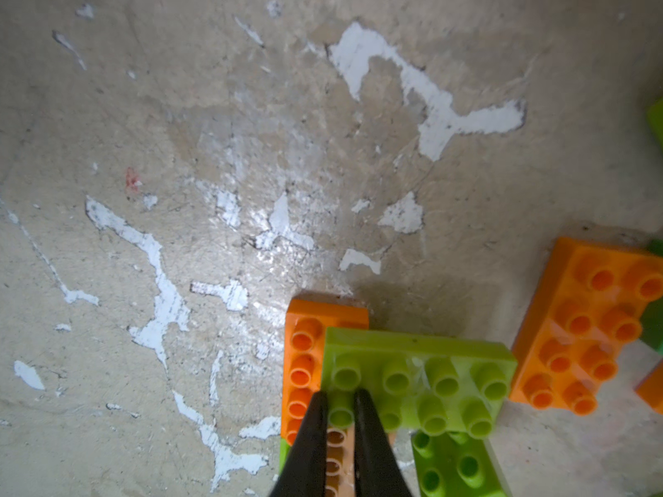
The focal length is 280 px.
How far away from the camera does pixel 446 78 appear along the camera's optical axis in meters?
0.084

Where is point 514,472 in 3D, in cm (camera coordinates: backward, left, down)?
(-14.0, -9.3, 10.6)

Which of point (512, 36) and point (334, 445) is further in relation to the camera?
point (334, 445)

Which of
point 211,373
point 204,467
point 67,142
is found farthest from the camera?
point 204,467

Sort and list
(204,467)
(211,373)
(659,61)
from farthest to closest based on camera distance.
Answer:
(204,467) → (211,373) → (659,61)

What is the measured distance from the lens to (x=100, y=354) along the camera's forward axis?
0.434 feet

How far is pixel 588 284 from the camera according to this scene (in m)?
0.088

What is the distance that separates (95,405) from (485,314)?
0.625 ft

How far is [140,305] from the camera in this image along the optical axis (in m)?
0.121

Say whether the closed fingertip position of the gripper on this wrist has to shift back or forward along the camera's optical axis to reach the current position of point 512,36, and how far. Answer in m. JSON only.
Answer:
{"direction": "back", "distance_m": 0.017}

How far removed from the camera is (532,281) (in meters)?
0.104

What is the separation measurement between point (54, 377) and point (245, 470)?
0.344ft

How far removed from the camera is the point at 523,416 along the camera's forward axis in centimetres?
12.7

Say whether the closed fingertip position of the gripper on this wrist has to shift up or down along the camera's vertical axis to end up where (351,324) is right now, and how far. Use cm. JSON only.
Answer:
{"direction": "up", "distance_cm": 2.4}

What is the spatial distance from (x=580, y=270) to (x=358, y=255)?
7.3 cm

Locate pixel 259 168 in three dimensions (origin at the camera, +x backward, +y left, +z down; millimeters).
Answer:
(-97, 25, -26)

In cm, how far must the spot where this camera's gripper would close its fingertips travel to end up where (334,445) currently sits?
2.4

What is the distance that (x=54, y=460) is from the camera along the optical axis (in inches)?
6.41

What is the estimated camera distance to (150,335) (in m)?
0.126

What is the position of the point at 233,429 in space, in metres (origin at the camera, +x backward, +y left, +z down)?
(-0.143, 0.049, 0.085)

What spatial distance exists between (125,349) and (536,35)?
190 mm

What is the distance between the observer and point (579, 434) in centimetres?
12.8

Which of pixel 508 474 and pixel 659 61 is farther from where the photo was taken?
pixel 508 474

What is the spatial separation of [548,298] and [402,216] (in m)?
0.059

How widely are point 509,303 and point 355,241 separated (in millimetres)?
65

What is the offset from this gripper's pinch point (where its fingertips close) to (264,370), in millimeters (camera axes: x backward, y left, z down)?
(-33, 33, 2)

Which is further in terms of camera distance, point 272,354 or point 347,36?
point 272,354
